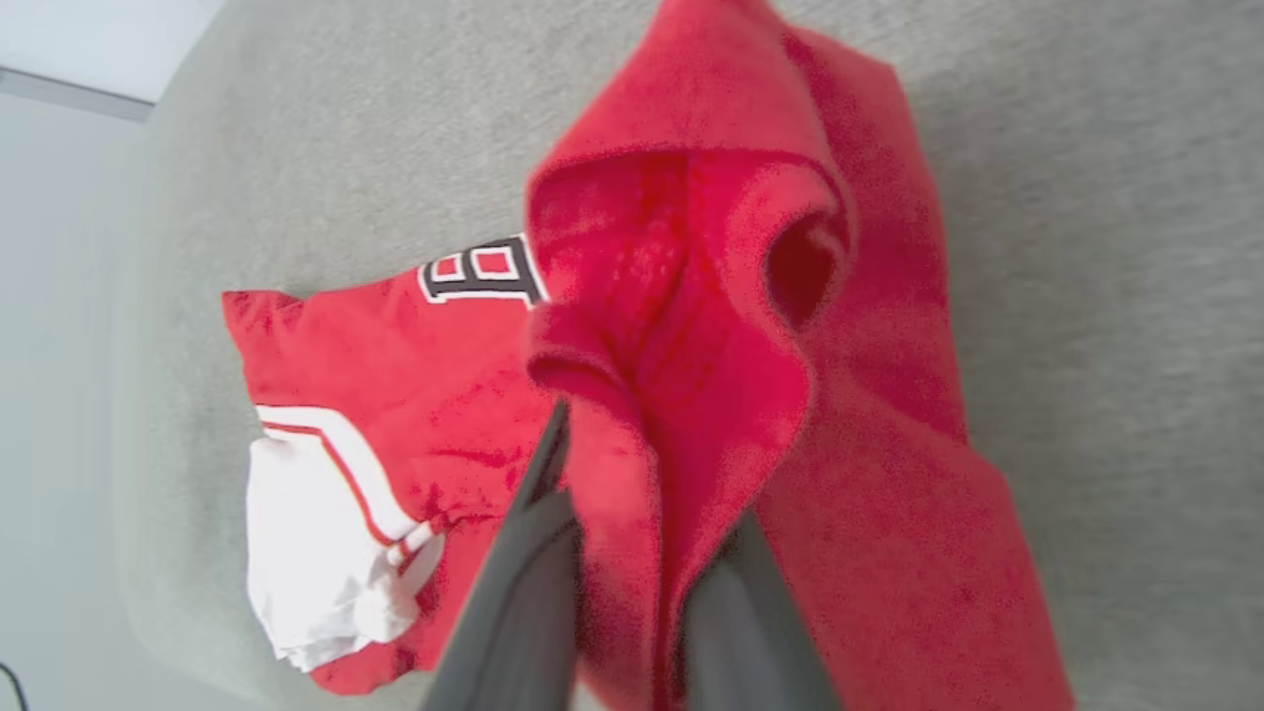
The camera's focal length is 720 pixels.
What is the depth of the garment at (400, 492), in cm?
29.6
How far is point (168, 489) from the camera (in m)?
0.498
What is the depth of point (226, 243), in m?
0.447
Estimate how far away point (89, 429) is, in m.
0.877
